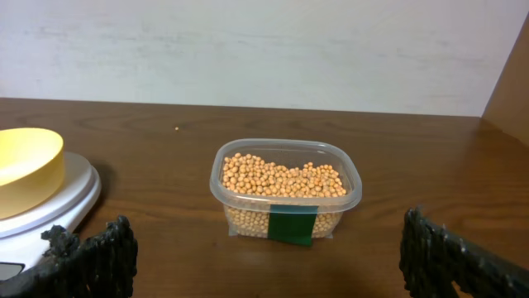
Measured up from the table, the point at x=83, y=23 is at 16.2 cm.
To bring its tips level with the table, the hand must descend 16.2 cm.
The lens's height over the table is 24.1 cm.
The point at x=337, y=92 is 4.1 cm above the table.
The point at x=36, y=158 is 5.3 cm above the table.
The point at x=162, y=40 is 13.7 cm above the table.
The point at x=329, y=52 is 12.7 cm above the table.
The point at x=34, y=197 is 5.4 cm above the table.
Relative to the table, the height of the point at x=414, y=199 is 0.0 cm.
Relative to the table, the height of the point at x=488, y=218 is 0.0 cm.
